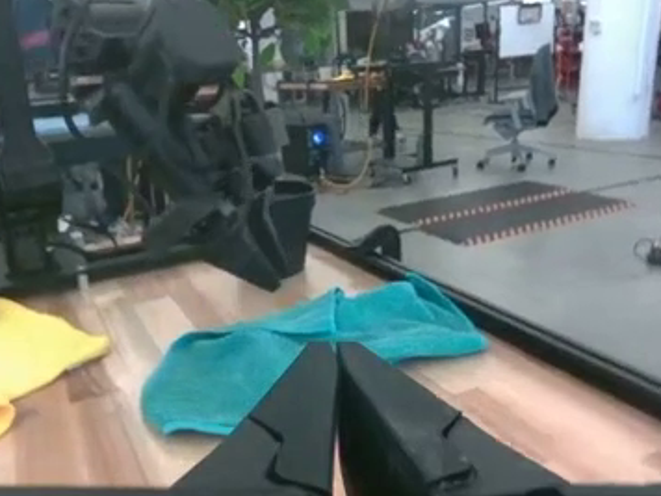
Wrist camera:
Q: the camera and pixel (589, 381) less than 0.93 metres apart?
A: yes
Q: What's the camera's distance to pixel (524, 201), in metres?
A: approximately 4.297 metres
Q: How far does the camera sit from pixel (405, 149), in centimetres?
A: approximately 544.4 centimetres
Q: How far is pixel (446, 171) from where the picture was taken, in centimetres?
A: approximately 524.2 centimetres
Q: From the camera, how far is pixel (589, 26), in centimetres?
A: approximately 521.0 centimetres
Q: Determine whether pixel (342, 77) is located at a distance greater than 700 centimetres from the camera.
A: no
